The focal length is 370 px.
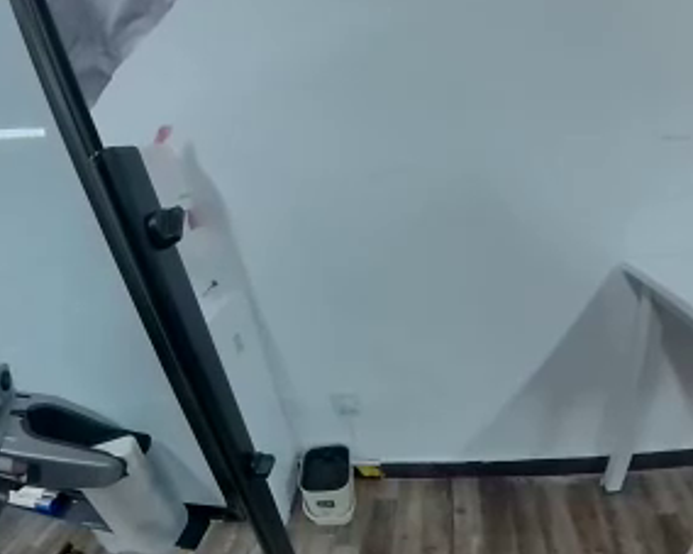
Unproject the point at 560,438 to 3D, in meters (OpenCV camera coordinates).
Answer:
(0.787, 0.504, 1.230)

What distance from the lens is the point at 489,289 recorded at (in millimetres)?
1132

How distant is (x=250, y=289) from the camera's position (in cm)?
119.1

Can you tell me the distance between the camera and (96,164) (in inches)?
7.74

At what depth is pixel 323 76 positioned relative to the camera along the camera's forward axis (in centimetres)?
101.6

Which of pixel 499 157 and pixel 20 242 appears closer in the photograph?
pixel 20 242

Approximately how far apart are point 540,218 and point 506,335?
34.8 cm

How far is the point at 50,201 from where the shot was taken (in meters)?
0.22

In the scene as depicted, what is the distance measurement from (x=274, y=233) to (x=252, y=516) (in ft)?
3.09

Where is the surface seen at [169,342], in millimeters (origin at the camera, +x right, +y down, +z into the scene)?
(-118, 41, 229)

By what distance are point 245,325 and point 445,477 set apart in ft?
3.06

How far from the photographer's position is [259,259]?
116.3 cm

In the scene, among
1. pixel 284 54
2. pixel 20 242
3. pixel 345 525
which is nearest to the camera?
pixel 20 242

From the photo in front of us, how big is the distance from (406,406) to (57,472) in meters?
1.19

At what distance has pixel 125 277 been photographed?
229 mm

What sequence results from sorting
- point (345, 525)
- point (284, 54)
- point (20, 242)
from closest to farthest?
point (20, 242) → point (284, 54) → point (345, 525)

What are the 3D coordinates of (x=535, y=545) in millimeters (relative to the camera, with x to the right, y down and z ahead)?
(662, 768, 979)

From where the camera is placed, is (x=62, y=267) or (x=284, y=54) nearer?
(x=62, y=267)

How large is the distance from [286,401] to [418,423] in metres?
0.48

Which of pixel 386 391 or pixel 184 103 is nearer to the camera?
pixel 184 103

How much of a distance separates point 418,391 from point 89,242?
117.0 centimetres

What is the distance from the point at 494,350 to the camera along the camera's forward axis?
117.9cm

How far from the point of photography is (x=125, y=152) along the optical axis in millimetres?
209
